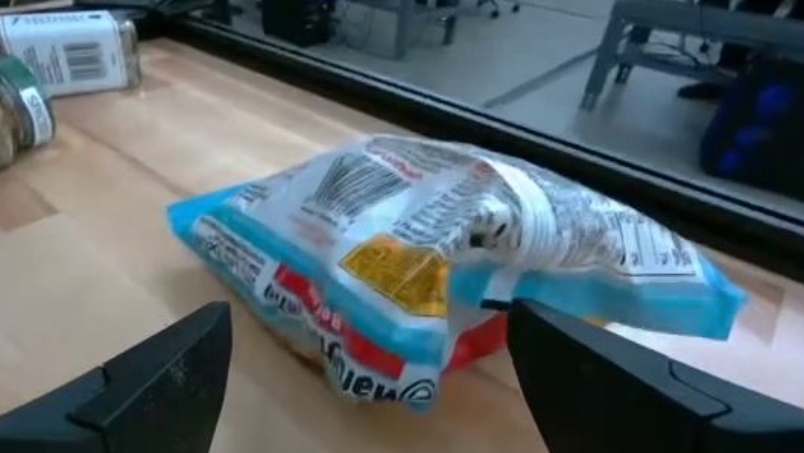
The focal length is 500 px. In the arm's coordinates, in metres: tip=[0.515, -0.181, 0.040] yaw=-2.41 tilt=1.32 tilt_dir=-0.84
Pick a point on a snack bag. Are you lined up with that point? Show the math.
Snack bag: pixel (461, 269)
Going straight down, the gripper lands at: (381, 331)
Gap right in the image ≈ 0.018 m
Gap up in the image ≈ 0.012 m
Image right, in the arm's axes = (cos(yaw), sin(yaw)) = (cos(-2.41), sin(-2.41)) = (-0.744, -0.668)
Image up, in the arm's axes = (-sin(yaw), cos(yaw)) = (0.668, -0.744)
Move = gap right * image right + gap up * image up = 0.018 * (-0.744, -0.668) + 0.012 * (0.668, -0.744) = (-0.005, -0.021) m
Target = tip + move = (0.515, -0.181) + (-0.005, -0.021) = (0.510, -0.202) m
Distance to move = sqrt((-0.005)^2 + (-0.021)^2) = 0.022 m
Lined up (within 0.02 m)? 0.022 >= 0.02, so no
